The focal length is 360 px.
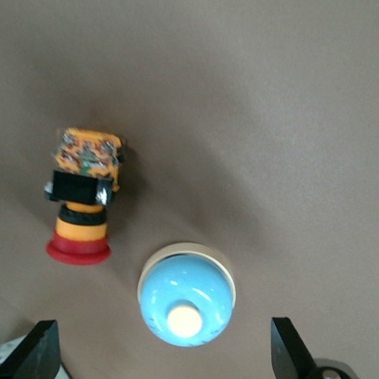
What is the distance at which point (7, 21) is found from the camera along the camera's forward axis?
0.21 metres

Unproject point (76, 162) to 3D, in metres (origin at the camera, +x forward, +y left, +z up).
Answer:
(0.199, 0.063, 0.015)

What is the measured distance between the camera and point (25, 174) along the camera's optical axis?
9.06 inches

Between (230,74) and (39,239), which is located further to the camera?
(39,239)

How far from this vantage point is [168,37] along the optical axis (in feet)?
0.68

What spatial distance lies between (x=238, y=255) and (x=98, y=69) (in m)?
0.15

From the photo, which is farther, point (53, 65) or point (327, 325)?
point (327, 325)

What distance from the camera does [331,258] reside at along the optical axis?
0.778ft

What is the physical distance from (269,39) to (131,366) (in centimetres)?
24.1

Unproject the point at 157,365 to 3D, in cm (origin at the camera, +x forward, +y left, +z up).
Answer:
(26.1, 2.4, -12.9)

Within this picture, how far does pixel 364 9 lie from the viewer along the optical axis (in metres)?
0.20

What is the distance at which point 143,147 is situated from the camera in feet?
0.73

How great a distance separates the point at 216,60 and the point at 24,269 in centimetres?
18.8

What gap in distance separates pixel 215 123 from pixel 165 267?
9.2cm

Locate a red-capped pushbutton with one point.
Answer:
(83, 192)

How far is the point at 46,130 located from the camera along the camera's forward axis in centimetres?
22.3

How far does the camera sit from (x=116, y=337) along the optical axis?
25.7 centimetres

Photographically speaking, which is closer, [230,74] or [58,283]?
[230,74]
